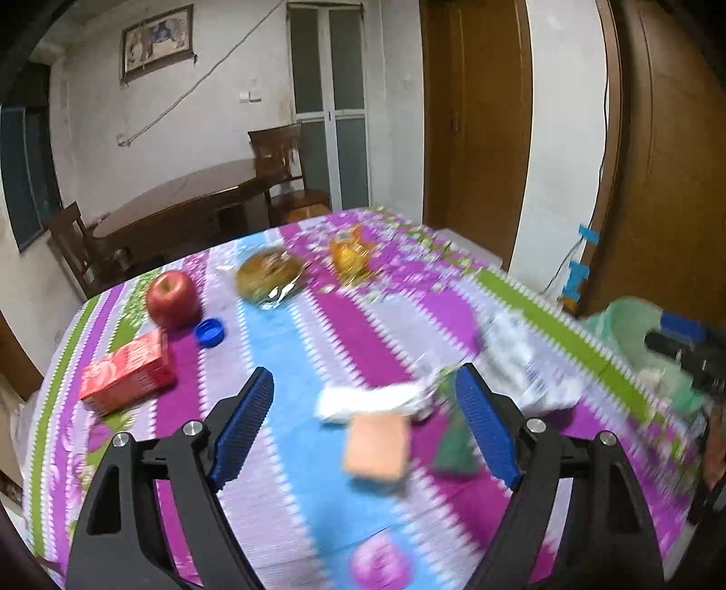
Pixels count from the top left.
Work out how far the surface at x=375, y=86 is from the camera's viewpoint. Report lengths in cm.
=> 192.2
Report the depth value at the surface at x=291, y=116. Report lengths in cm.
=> 180.5
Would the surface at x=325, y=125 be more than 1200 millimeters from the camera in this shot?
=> yep
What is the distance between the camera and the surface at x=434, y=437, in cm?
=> 19.1
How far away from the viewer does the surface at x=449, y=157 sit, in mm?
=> 1903
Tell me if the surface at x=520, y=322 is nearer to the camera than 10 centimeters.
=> nope
